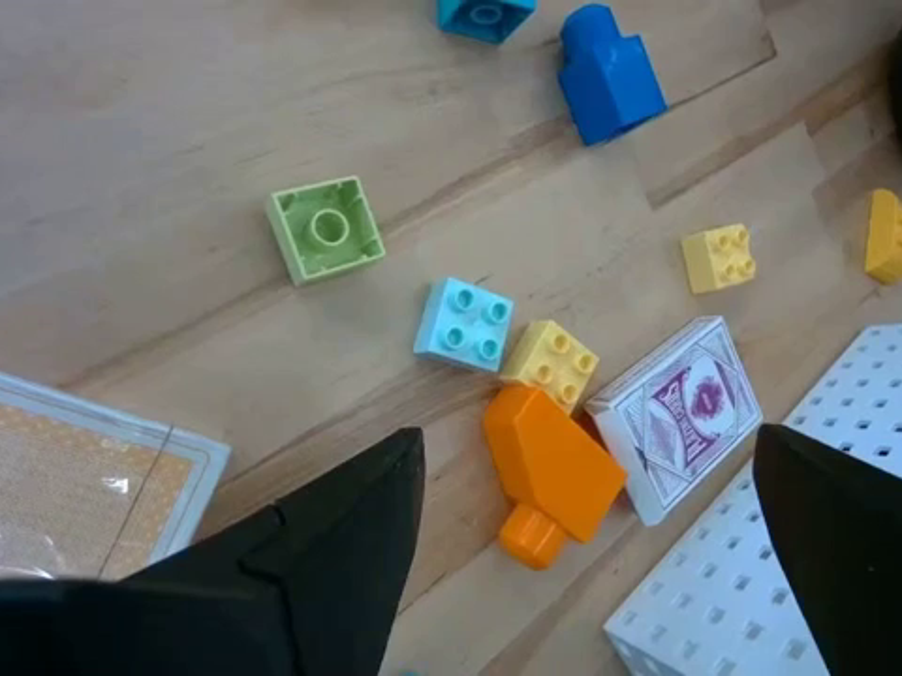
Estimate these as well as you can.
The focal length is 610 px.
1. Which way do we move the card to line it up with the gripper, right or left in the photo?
Left
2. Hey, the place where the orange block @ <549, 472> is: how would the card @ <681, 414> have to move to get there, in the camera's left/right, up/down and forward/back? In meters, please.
Left 0.067 m; down 0.018 m; back 0.055 m
